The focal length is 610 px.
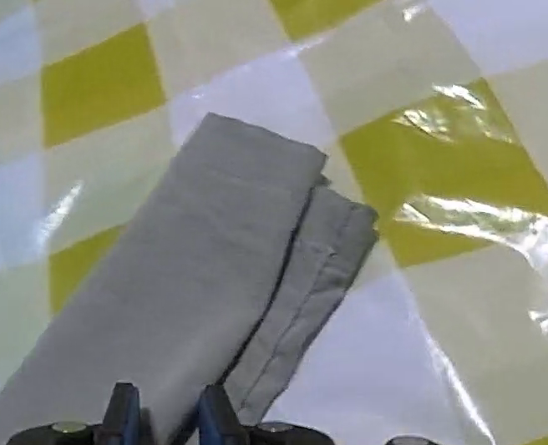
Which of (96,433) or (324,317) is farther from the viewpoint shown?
(324,317)

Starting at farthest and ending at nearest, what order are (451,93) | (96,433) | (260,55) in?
1. (260,55)
2. (451,93)
3. (96,433)

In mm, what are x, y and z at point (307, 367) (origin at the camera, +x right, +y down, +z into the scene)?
(9, 37, 156)

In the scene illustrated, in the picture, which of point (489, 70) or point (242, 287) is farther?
point (489, 70)

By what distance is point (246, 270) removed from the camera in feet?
0.511

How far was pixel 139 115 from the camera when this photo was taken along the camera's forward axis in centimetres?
23.6

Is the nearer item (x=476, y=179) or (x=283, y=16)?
(x=476, y=179)

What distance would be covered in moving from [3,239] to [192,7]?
12.9 centimetres

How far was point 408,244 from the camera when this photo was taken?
6.80 inches

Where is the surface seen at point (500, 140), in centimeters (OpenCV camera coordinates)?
(7.1, -2.5, 18.3)

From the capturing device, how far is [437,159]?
0.185m

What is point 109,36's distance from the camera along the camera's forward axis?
0.882ft

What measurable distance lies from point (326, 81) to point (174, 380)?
0.121 meters

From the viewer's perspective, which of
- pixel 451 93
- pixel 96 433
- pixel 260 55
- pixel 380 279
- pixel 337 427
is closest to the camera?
pixel 96 433

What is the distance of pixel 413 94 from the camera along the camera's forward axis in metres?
0.200

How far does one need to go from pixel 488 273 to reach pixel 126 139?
0.464ft

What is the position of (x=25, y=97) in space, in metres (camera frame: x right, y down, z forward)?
(-0.112, -0.059, 0.263)

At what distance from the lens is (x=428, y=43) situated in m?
0.209

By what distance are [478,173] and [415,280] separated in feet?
0.131

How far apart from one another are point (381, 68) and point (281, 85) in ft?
0.121

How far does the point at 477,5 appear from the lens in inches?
8.37

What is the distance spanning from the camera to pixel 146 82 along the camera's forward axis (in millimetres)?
246

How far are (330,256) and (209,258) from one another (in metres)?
0.032
